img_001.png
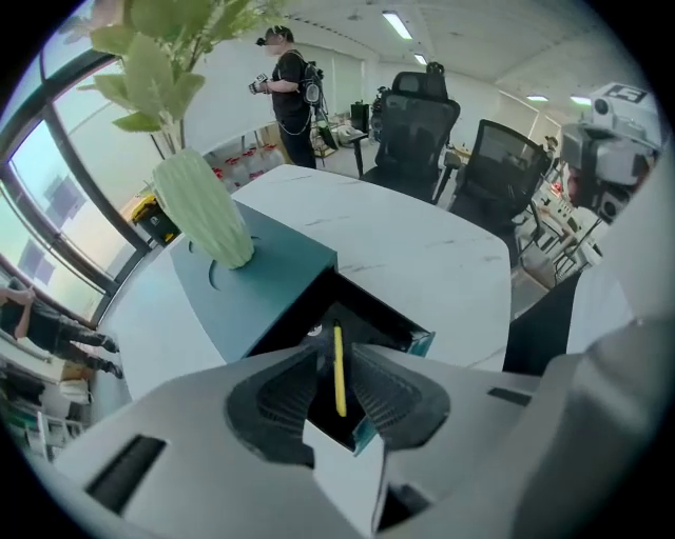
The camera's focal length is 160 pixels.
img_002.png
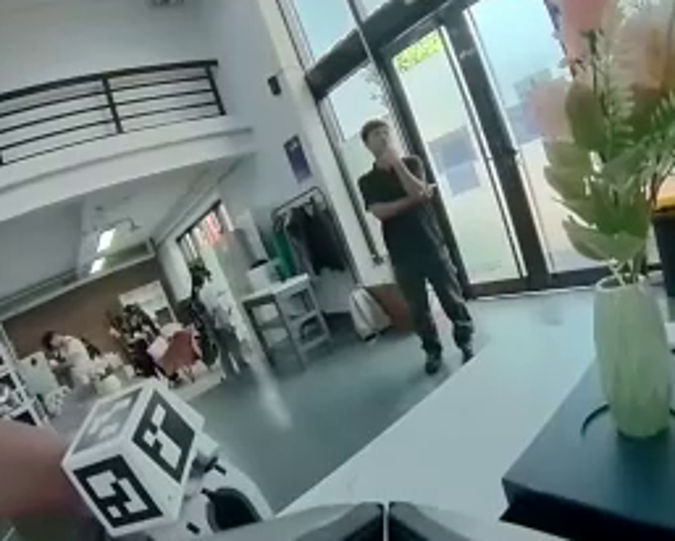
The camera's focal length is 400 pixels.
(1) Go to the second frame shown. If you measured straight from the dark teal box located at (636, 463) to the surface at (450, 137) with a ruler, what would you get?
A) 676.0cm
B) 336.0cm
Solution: B
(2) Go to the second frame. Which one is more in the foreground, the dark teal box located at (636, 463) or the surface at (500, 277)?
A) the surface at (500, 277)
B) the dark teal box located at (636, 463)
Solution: B
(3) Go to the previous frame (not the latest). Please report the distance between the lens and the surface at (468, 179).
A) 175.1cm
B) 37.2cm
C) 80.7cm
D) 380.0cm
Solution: C
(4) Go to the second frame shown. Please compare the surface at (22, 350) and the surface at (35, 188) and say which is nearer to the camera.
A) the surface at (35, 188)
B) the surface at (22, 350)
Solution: A
